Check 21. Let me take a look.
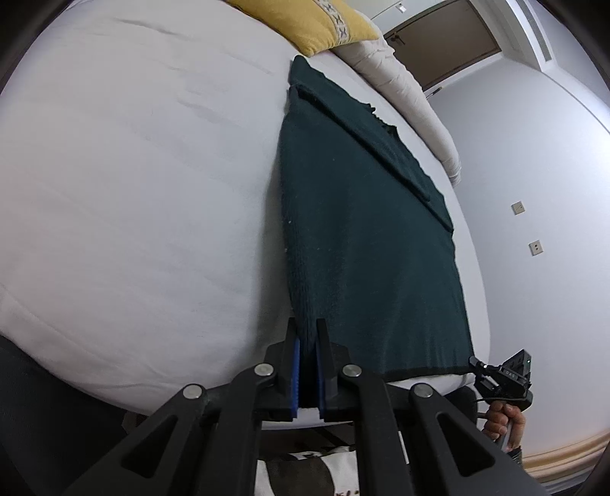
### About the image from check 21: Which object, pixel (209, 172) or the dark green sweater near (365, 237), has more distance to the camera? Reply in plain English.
The dark green sweater near (365, 237) sits farther back.

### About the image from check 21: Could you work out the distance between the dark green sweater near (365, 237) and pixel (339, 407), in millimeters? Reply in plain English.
Just about 182 millimetres.

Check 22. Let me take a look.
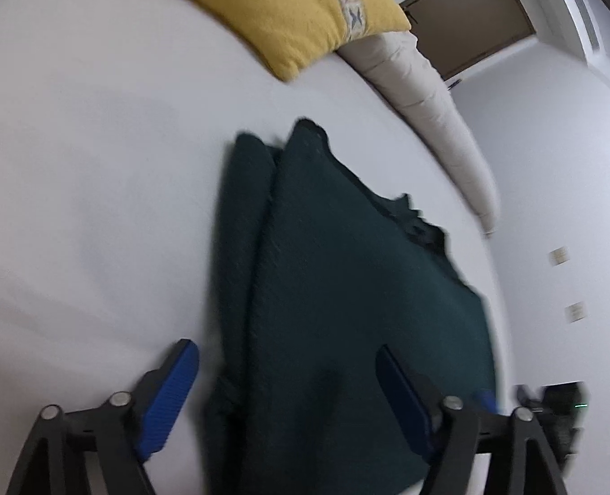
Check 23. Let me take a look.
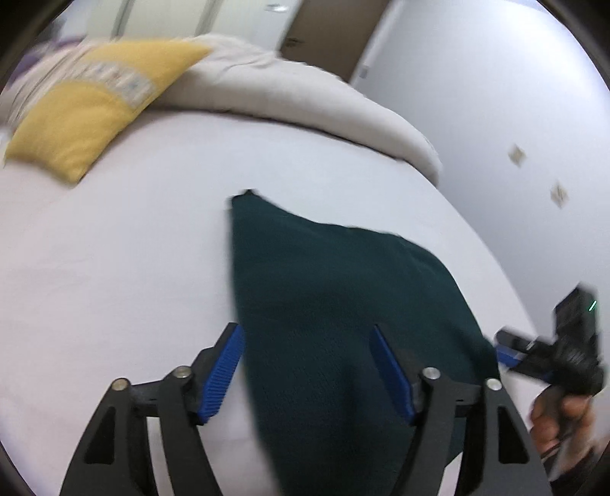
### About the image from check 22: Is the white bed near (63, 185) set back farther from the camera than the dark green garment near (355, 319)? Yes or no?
No.

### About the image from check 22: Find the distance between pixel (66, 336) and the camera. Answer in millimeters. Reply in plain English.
65 millimetres.

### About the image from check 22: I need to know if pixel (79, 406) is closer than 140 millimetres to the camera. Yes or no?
Yes.

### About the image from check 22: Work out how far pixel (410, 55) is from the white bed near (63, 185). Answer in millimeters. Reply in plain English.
~702 millimetres

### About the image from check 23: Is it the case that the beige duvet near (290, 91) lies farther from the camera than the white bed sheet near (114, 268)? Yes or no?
Yes.

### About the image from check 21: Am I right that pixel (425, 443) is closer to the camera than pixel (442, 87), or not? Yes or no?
Yes.

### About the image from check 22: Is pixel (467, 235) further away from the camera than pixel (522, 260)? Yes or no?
No.

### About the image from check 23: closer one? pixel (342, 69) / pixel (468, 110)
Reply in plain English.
Pixel (468, 110), I think.

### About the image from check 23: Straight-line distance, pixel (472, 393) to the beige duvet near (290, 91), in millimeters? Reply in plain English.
About 617 millimetres.

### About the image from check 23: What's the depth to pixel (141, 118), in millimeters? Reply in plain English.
350 millimetres or so.

